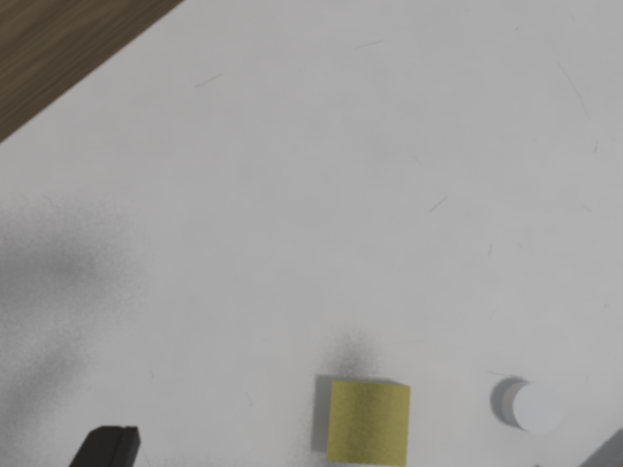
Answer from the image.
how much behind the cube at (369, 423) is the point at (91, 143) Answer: 70 millimetres
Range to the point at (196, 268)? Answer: 427 millimetres
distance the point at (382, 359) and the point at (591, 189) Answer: 146 millimetres
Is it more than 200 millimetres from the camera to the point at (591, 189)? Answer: yes
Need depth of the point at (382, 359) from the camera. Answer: 413 millimetres
